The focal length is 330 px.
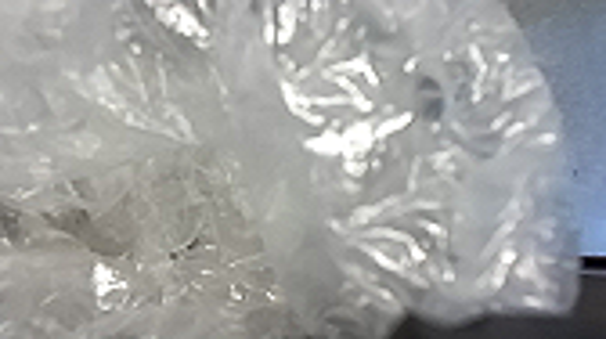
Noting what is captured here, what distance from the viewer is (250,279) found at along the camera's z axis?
0.172 metres

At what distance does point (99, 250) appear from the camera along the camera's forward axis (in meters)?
0.181

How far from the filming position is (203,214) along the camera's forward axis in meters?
0.183

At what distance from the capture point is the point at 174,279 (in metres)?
0.178

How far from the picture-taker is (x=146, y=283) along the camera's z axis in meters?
0.179

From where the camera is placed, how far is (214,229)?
0.181 metres

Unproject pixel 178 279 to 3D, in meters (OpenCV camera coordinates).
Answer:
(-0.068, 0.060, 0.178)

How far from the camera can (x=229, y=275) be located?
0.176m

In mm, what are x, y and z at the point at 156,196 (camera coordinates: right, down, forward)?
(-83, 15, 185)

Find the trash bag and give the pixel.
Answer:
(351, 146)

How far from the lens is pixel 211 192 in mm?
182
